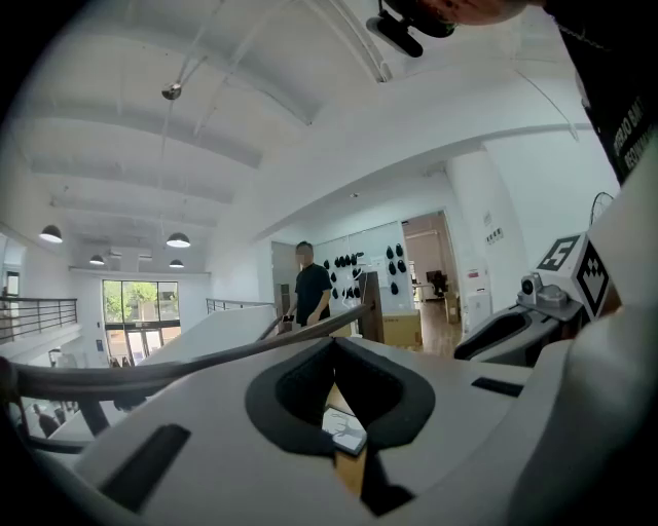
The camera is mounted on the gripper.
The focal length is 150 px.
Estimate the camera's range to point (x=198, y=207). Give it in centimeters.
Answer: Point (x=198, y=207) sits about 325.3 centimeters away.
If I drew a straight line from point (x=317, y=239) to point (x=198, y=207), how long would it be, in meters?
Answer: Approximately 3.353 meters.
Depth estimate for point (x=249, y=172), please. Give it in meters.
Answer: Point (x=249, y=172) sits about 2.776 meters away.
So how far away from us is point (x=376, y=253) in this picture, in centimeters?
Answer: Somewhere near 316.2 centimeters.
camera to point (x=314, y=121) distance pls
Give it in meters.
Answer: The camera is 1.755 meters from point (x=314, y=121).
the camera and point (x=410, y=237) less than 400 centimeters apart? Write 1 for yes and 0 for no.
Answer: 0
